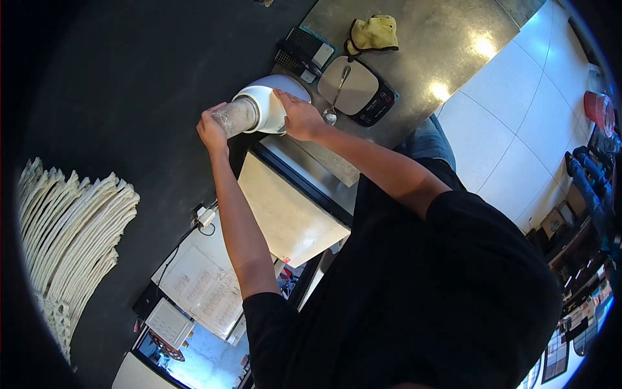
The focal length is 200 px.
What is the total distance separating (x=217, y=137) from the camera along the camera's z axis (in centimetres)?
35.4

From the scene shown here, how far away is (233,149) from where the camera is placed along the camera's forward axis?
0.814 metres

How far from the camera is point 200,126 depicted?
0.359 m

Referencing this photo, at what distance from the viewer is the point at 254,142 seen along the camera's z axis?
0.708 m

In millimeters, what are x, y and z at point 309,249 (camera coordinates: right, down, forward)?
(-68, 248, 911)

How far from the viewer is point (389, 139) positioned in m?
0.556

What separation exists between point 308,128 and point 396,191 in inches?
8.60

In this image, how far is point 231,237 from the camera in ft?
1.088

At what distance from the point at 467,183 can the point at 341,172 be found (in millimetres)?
1106

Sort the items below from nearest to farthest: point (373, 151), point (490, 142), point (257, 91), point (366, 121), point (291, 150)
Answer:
point (373, 151) < point (257, 91) < point (366, 121) < point (291, 150) < point (490, 142)

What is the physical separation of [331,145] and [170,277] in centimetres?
96.0

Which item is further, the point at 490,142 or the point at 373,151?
the point at 490,142

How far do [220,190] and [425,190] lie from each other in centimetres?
36.9

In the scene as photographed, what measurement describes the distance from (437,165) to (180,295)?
3.745 ft

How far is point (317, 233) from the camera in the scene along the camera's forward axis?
2.710 ft

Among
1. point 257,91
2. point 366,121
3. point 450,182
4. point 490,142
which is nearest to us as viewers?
point 450,182

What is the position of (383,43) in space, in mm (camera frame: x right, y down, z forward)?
(141, -366, 358)

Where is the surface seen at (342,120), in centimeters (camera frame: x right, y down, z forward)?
(5.4, -22.3, 56.0)

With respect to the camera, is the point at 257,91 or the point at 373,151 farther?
the point at 257,91

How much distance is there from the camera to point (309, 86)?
1.742 ft

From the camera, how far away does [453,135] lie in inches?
41.00

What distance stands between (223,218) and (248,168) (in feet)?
1.377

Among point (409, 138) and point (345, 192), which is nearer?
point (409, 138)
